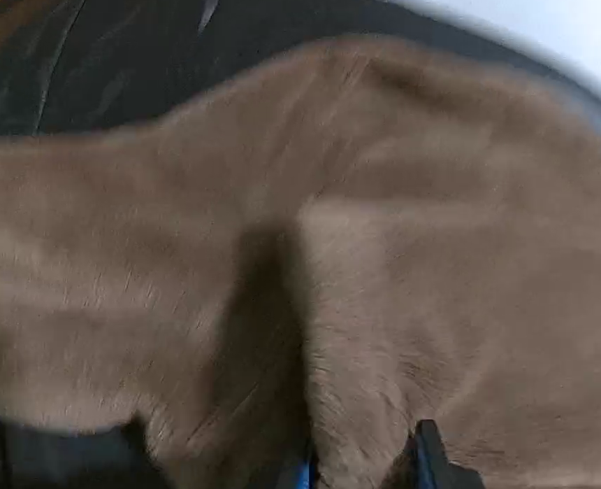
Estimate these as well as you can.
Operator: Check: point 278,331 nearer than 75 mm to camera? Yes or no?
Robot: No
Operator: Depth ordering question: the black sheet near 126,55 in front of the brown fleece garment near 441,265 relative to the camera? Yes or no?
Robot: No
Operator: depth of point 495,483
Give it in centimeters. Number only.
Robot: 11.5
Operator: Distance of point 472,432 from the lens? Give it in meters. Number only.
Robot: 0.125
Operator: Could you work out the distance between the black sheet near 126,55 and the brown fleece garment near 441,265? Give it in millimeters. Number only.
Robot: 238
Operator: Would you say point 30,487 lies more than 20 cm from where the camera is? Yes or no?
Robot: No
